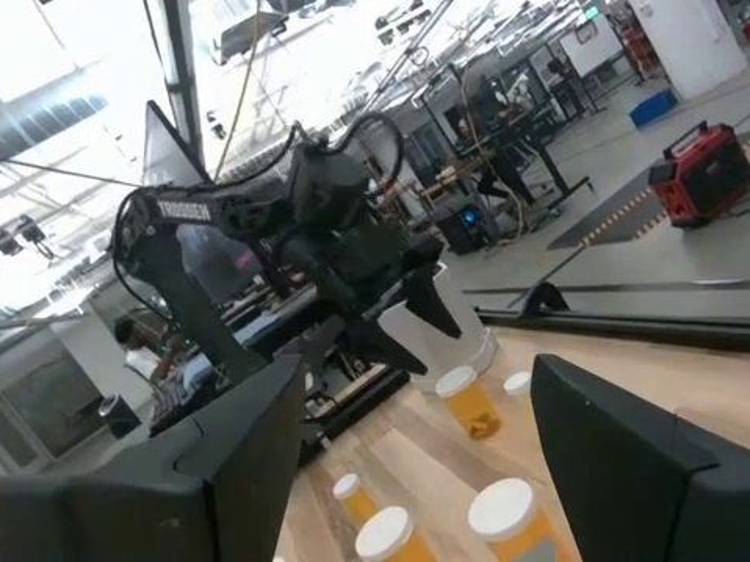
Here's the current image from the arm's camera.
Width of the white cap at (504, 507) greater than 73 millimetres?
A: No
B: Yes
A: No
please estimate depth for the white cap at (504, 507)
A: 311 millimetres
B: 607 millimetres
A: 311 millimetres
